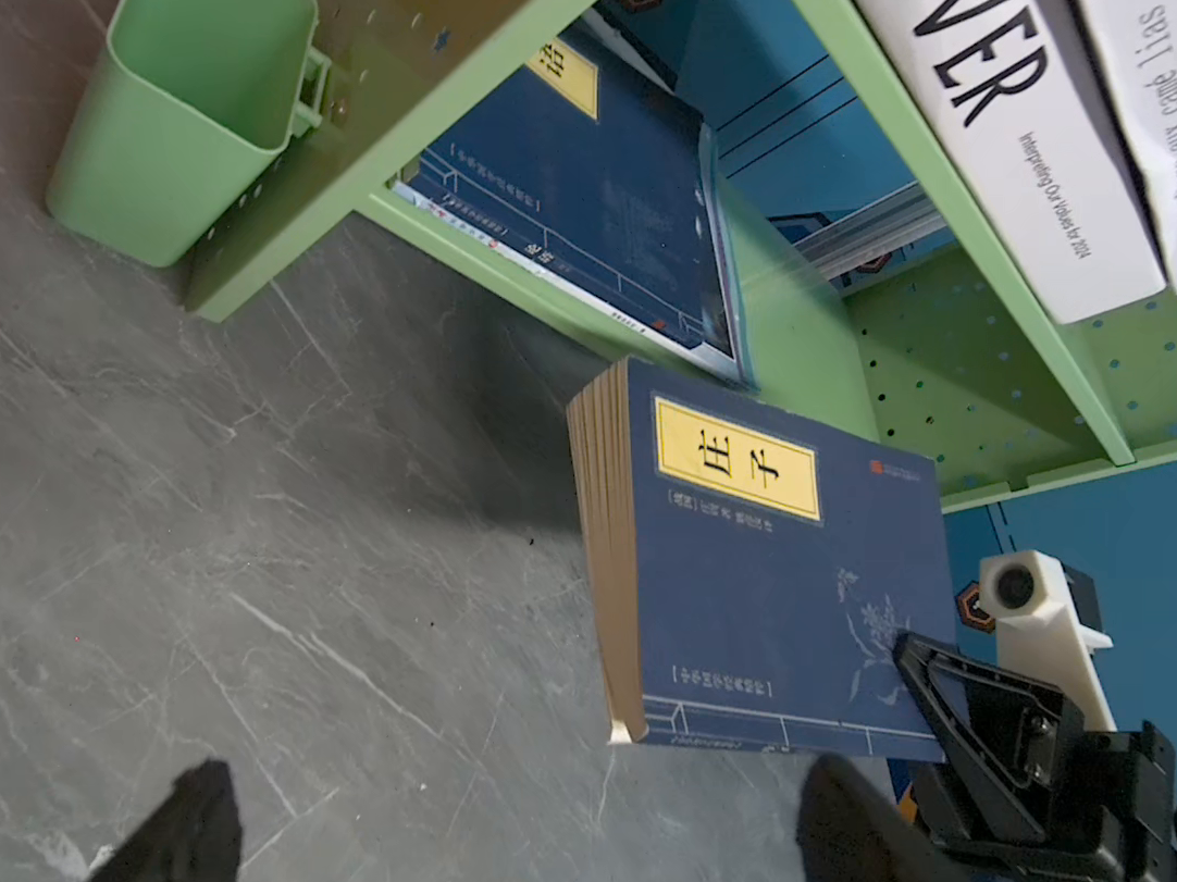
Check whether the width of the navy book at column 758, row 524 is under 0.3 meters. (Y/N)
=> Y
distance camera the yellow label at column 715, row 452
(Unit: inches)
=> ~11.9 inches
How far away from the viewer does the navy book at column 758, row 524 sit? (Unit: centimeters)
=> ~30.1 centimeters
